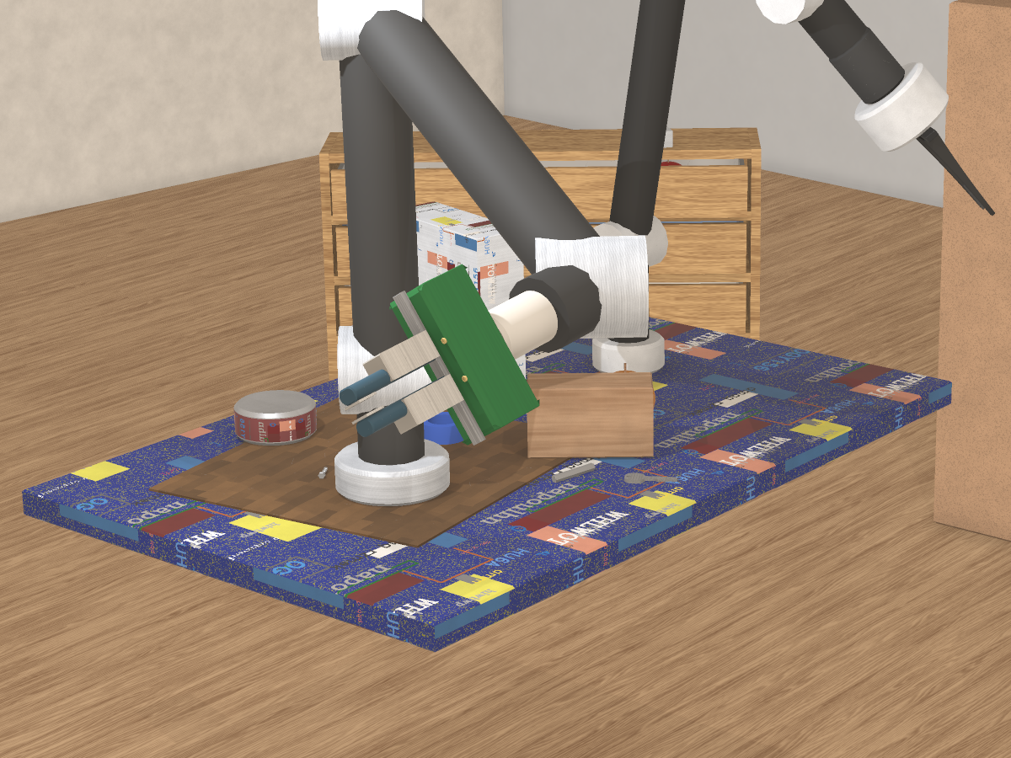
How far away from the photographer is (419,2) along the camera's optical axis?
91.97 inches

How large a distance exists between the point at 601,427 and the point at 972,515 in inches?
69.32

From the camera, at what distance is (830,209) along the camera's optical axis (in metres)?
6.296

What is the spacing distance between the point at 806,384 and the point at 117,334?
9.236ft

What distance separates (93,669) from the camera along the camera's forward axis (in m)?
3.823

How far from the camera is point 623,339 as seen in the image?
2897mm

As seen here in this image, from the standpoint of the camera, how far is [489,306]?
2730 millimetres

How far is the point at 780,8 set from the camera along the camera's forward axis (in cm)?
246.1

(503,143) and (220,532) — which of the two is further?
(220,532)

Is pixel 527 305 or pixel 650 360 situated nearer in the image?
pixel 527 305

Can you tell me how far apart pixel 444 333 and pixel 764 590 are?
2.067 metres

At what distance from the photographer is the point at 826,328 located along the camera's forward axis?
5360mm

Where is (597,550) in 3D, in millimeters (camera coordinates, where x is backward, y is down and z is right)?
(-2413, 158, 85)

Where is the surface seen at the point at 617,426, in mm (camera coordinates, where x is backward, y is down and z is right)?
(-2626, 48, 113)

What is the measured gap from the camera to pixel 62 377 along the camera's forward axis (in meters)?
5.160

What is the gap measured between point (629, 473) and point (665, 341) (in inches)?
17.98
